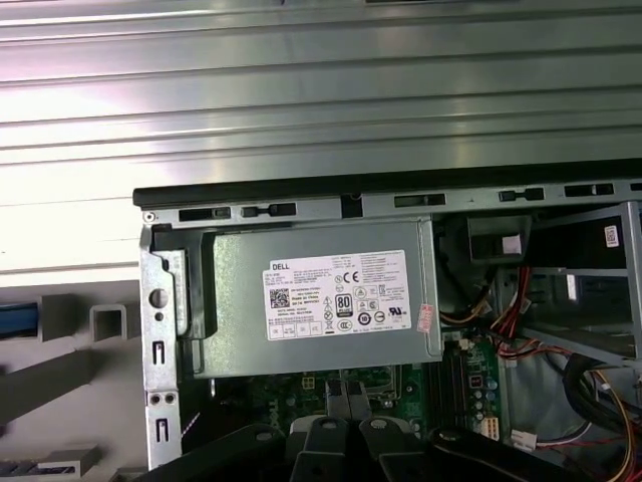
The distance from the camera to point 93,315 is three hundred twenty-three millimetres.
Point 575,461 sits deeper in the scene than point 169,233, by one hundred fifty-eight millimetres.
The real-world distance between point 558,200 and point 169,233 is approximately two hundred six millimetres.
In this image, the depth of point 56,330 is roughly three hundred thirty-nine millimetres.
